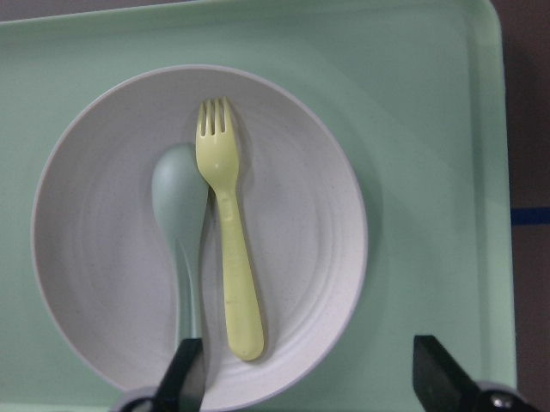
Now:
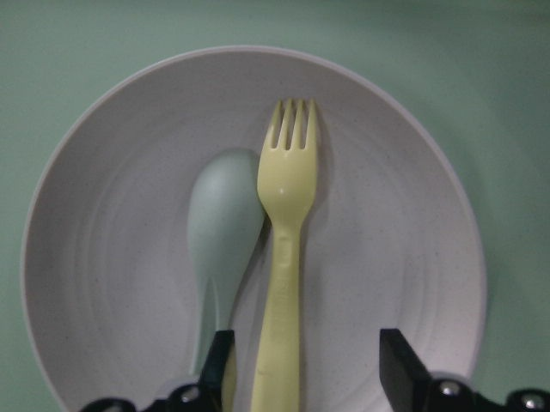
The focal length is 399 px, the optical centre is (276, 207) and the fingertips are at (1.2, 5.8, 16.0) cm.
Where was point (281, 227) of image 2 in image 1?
[221, 191]
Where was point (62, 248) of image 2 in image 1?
[61, 245]
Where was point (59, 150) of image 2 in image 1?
[47, 170]
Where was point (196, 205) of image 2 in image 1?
[156, 190]
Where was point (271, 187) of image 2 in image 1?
[208, 164]
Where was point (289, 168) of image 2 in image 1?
[218, 148]
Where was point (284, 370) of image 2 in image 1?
[245, 297]
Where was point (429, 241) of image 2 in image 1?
[326, 180]
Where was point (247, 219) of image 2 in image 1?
[195, 191]
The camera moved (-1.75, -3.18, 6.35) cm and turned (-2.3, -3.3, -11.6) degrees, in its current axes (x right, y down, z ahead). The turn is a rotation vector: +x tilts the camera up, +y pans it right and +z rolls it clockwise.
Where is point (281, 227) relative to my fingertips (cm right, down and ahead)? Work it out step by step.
Same point in image 1: (221, 191)
Lens distortion: small
With the camera's turn undone = (221, 191) rotated by (2.3, 3.3, 11.6) degrees = (250, 167)
Parallax in y = 167 − 227 = -60 px
Pixels from centre = 167 − 207 = -40 px
Depth = (focal length × move down − pixels from centre × move ahead) / parallax = (399 × (-3.18) − (-40) × 6.35) / (-60) = (-1268.82 − (-254)) / (-60) = -1014.82 / (-60) = 16.9 cm
Right of the camera = (x − centre x) × depth / focal length = (281 − 276) × 16.9 / 399 = 0.2 cm
Down from the camera = (y − centre y) × depth / focal length = (227 − 207) × 16.9 / 399 = 0.8 cm
Offset = (right, down, depth) − fingertips = (0.2, 0.8, 16.9) − (1.2, 5.8, 16.0) = (-1.0, -5.0, 0.9) cm
Between the fingers? no
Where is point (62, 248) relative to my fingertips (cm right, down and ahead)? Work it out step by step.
Same point in image 1: (61, 245)
Lens distortion: small
With the camera's turn undone = (61, 245) rotated by (2.3, 3.3, 11.6) degrees = (88, 188)
Parallax in y = 188 − 248 = -60 px
Pixels from centre = 188 − 207 = -19 px
Depth = (focal length × move down − pixels from centre × move ahead) / parallax = (399 × (-3.18) − (-19) × 6.35) / (-60) = (-1268.82 − (-120.65)) / (-60) = -1148.17 / (-60) = 19.1 cm
Right of the camera = (x − centre x) × depth / focal length = (62 − 276) × 19.1 / 399 = -10.2 cm
Down from the camera = (y − centre y) × depth / focal length = (248 − 207) × 19.1 / 399 = 2.0 cm
Offset = (right, down, depth) − fingertips = (-10.2, 2.0, 19.1) − (1.2, 5.8, 16.0) = (-11.4, -3.8, 3.1) cm
Between the fingers? no
